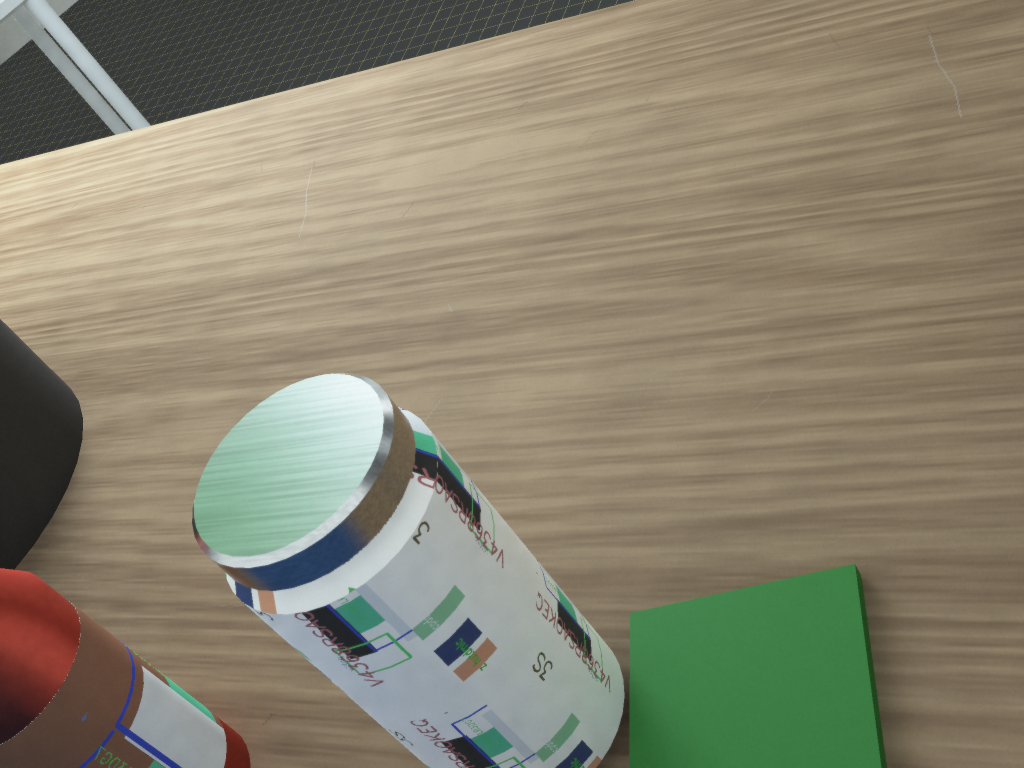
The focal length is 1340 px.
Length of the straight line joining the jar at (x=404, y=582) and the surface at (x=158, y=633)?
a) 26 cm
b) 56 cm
a
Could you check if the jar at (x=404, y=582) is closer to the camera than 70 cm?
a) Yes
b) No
a
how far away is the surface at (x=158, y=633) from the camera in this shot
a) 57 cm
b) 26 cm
a
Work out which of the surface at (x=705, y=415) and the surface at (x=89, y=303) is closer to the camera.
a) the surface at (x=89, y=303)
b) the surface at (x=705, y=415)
b
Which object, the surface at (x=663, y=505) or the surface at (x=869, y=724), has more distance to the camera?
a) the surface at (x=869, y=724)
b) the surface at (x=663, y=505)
b
